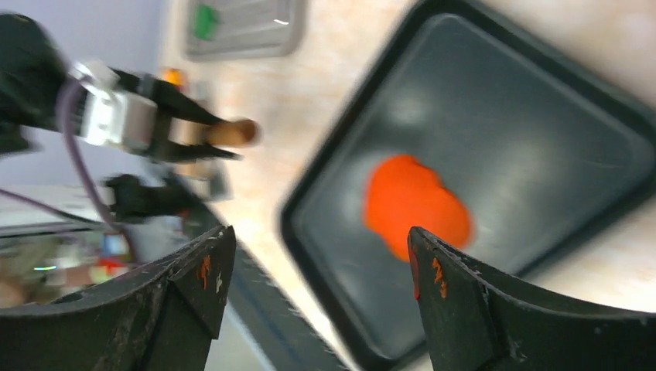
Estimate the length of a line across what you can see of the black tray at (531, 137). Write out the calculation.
Actual size ≈ 23.3 cm
Edge pixels: (381, 58), (526, 269)
Size in pixels = √((526 − 381)² + (269 − 58)²) = 256 px
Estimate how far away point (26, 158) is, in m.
0.75
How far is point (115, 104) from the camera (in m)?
0.26
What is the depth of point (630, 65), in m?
0.22
